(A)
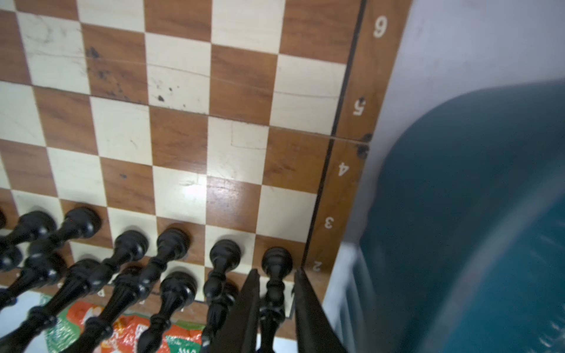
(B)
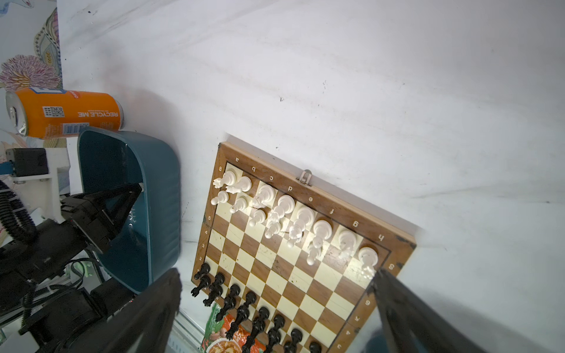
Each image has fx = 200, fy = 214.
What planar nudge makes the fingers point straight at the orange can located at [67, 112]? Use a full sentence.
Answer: Lining the jaws up with the orange can located at [67, 112] requires a translation of 293 millimeters left and 25 millimeters up.
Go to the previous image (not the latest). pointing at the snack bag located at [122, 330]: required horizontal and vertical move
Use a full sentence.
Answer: Depth aside, aligning with the snack bag located at [122, 330] needs a move of 101 millimeters left and 63 millimeters down.
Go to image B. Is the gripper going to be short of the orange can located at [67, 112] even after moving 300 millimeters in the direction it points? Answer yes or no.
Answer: No
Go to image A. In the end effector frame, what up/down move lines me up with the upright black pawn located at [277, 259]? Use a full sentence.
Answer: Relative to where the jaws point in the wrist view, the upright black pawn located at [277, 259] is 6 millimeters up.
